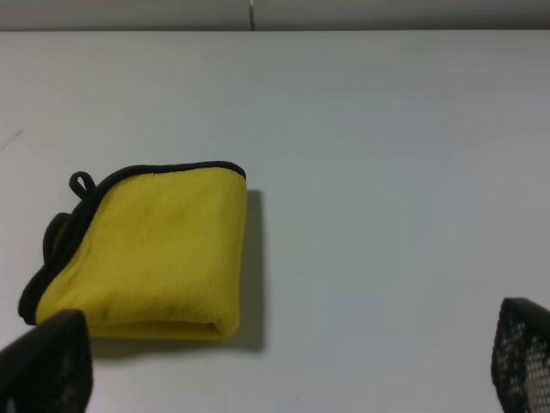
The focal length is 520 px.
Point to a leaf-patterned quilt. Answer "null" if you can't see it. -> null
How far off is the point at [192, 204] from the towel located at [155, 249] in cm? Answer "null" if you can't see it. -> 5.1 cm
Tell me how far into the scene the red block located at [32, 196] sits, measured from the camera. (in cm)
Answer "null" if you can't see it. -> null
